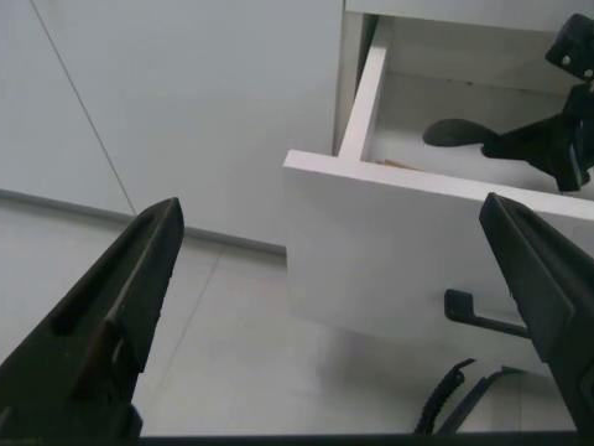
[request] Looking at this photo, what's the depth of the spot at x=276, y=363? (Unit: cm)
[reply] Approx. 75.0 cm
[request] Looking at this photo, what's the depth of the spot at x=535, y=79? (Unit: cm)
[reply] Approx. 63.8 cm
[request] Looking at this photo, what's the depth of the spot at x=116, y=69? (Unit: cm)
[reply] Approx. 57.3 cm
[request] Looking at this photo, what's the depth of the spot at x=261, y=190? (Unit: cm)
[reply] Approx. 69.1 cm
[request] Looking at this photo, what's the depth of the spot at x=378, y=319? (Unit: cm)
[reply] Approx. 39.5 cm
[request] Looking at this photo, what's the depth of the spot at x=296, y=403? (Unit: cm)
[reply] Approx. 70.4 cm
